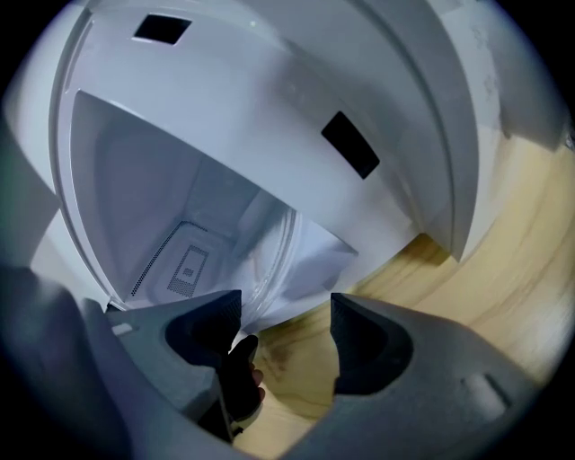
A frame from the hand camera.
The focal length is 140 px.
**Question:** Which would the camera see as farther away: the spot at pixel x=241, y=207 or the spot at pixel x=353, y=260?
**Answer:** The spot at pixel x=241, y=207.

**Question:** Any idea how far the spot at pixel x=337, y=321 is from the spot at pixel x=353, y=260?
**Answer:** 4.0 centimeters.

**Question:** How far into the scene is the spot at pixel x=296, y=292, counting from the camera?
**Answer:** 11.1 centimeters.

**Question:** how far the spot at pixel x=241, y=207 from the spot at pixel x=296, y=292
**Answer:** 28.7 centimeters.

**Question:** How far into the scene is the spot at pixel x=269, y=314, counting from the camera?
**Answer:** 12.5 centimeters.

